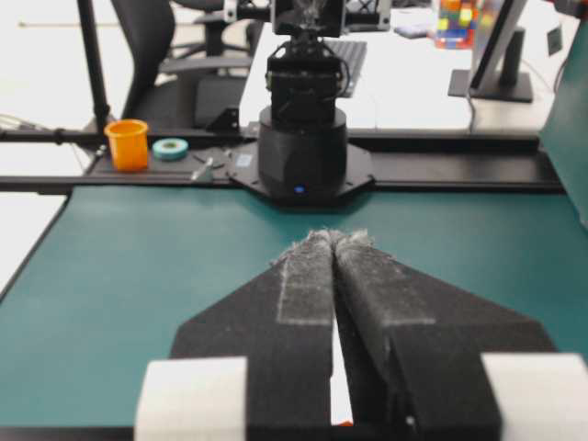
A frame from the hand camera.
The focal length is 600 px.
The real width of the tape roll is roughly 0.057 metres.
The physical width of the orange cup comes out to 0.055 metres.
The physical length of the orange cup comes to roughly 0.083 metres.
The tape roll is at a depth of 0.941 metres.
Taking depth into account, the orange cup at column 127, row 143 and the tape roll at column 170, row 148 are 0.088 metres apart.
